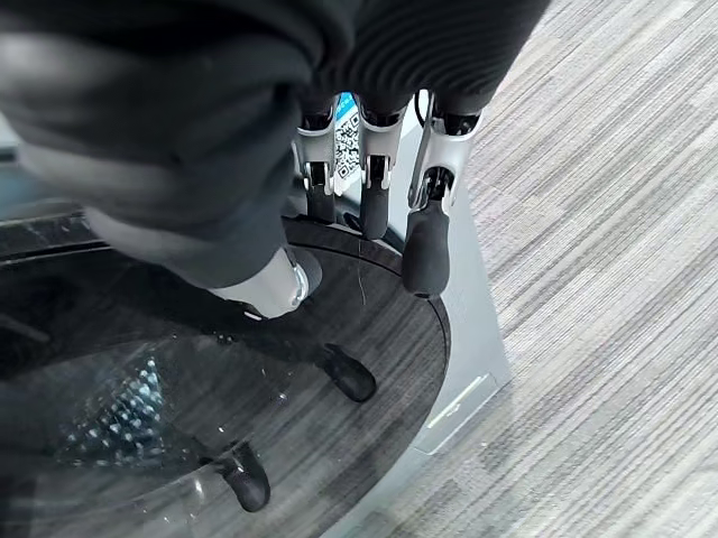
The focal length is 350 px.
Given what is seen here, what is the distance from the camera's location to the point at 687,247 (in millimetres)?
575

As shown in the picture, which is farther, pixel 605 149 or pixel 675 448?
pixel 605 149

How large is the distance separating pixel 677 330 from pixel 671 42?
0.703 meters

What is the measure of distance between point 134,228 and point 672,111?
100.1 cm

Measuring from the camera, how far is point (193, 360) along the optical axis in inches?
8.25

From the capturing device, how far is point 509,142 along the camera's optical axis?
0.830 meters

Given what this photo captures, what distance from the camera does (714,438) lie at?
1.490 feet

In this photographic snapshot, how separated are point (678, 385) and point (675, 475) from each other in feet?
0.399

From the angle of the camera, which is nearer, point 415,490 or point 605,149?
point 415,490

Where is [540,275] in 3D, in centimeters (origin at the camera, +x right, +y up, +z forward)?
(36.2, 1.9, 65.1)

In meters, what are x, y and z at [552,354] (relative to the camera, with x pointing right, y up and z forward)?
(0.343, -0.112, 0.581)

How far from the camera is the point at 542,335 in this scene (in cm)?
60.2

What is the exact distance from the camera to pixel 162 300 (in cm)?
15.4

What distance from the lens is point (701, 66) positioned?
720 millimetres

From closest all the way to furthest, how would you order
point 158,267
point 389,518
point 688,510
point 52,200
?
1. point 52,200
2. point 158,267
3. point 688,510
4. point 389,518

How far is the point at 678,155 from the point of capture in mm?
655

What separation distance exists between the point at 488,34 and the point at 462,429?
61.5 cm

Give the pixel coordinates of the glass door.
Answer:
[168, 369]
